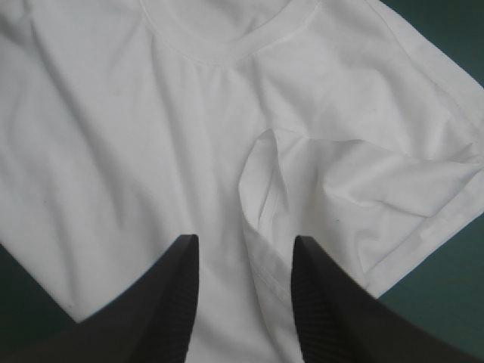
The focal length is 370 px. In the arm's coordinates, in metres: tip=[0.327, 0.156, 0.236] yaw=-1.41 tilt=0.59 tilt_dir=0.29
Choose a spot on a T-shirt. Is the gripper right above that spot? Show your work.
T-shirt: pixel (249, 125)
Going straight down, the gripper lands at: (258, 254)
Offset right in the picture ≈ -0.008 m
Offset up in the picture ≈ 0.099 m
Picture right, in the arm's axes = (cos(yaw), sin(yaw)) = (cos(-1.41), sin(-1.41)) = (0.160, -0.987)
Picture up, in the arm's axes = (-sin(yaw), cos(yaw)) = (0.987, 0.160)
Move = offset right × picture right + offset up × picture up = -0.008 × (0.160, -0.987) + 0.099 × (0.987, 0.160) = (0.096, 0.024) m
Target = tip + move = (0.327, 0.156) + (0.096, 0.024) = (0.423, 0.180) m
Distance to move = √(0.096² + 0.024²) = 0.099 m
Lined up (within 0.02 m)? 0.099 ≥ 0.02, so no
